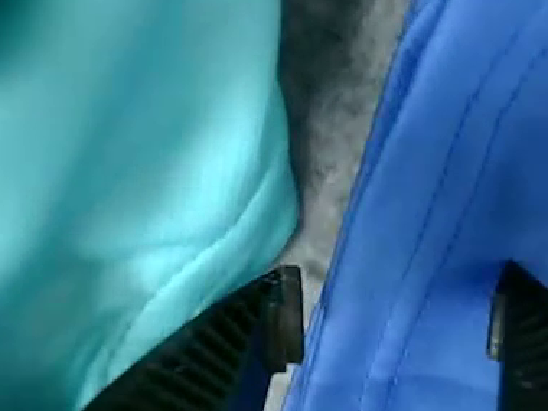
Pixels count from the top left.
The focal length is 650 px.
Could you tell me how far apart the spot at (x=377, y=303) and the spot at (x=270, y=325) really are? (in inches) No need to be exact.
around 1 inch
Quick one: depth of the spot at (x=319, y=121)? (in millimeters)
around 118 millimeters
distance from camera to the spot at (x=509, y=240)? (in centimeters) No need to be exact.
around 12 centimeters
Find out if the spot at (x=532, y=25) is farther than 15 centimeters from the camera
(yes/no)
no
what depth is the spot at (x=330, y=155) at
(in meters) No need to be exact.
around 0.12 meters
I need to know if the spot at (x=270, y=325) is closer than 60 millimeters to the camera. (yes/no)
no
